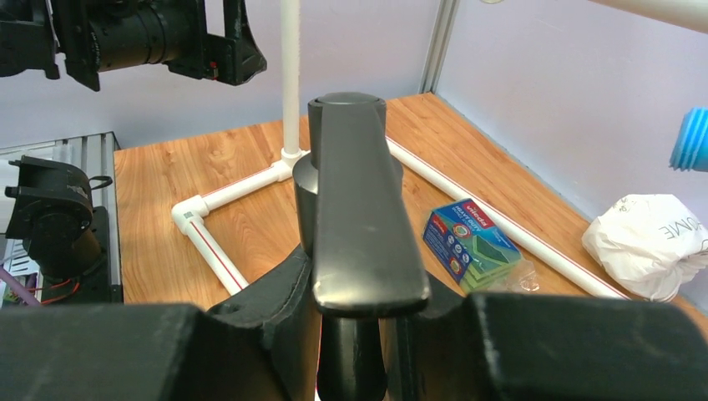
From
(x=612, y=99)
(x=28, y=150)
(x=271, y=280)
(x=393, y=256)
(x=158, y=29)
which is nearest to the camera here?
(x=393, y=256)

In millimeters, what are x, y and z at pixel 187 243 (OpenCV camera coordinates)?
(-231, 64, 505)

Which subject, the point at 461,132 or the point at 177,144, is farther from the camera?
the point at 461,132

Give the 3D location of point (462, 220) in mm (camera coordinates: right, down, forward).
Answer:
(155, 30, 495)

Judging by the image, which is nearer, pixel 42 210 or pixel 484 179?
pixel 42 210

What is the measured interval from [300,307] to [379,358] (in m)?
0.04

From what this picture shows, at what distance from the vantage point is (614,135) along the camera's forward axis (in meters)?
0.57

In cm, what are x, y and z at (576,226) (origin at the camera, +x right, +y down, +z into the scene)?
(38.0, 4.7, 59.6)

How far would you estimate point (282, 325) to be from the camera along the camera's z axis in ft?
0.22

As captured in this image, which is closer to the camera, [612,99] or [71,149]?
[612,99]

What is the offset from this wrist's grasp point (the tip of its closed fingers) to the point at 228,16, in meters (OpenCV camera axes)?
(-0.121, -0.208, 0.221)

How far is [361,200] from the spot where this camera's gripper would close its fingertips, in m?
0.07

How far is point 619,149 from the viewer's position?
0.57 metres

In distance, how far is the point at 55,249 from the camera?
389mm

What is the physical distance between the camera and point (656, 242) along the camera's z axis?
1.467 ft

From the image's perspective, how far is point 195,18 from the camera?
357 millimetres

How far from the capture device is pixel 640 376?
3.0cm

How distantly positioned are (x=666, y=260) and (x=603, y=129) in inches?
9.48

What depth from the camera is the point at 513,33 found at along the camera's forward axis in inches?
26.97

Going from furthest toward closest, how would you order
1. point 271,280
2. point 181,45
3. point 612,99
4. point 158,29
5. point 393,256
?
1. point 612,99
2. point 181,45
3. point 158,29
4. point 271,280
5. point 393,256

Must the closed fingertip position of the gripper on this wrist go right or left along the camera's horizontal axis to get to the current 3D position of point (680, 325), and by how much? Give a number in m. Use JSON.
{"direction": "right", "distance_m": 0.037}

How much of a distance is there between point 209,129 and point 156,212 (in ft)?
0.88

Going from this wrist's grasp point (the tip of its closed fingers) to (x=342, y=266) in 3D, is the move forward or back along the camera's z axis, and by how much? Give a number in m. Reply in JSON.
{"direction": "back", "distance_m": 0.078}

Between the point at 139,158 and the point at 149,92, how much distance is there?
12.7cm

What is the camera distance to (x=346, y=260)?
72mm

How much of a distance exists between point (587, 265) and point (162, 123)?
2.587ft

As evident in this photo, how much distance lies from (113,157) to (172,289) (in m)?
0.32
